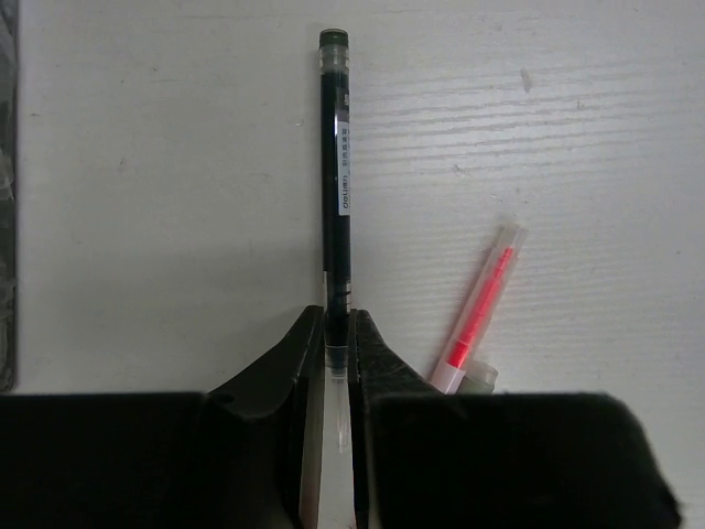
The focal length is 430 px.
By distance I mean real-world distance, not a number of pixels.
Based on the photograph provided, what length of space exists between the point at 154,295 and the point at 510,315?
12.9 centimetres

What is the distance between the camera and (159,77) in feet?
0.481

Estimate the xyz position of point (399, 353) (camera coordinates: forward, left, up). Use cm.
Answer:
(15.7, -1.6, -3.0)

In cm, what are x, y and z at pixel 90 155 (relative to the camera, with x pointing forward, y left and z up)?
(15.0, 9.3, 4.0)

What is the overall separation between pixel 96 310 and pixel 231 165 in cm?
7.3

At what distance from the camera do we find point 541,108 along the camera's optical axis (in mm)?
147

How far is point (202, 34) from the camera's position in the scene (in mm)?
145

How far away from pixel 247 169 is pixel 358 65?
52mm

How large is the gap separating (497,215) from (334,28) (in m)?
0.085

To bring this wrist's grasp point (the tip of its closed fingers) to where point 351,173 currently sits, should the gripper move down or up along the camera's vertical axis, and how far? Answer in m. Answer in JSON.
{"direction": "up", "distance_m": 0.050}

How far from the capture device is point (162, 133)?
0.149 metres

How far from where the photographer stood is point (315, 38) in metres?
0.145

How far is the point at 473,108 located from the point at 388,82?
3.0cm

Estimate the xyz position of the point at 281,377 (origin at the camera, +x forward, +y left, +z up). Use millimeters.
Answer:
(86, 15, -21)

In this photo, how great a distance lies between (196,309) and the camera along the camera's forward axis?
0.513 ft

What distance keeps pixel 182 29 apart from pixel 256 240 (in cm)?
7.6

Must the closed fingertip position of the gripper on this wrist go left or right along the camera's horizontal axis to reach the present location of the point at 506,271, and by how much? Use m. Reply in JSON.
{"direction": "right", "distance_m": 0.059}

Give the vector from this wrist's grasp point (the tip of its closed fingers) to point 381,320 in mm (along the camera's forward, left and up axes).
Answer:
(6, -15, -2)

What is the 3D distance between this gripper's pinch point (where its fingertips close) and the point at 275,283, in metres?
0.026

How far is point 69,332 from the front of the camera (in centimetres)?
15.8

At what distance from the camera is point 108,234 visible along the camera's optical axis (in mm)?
153

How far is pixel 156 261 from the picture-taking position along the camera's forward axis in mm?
154
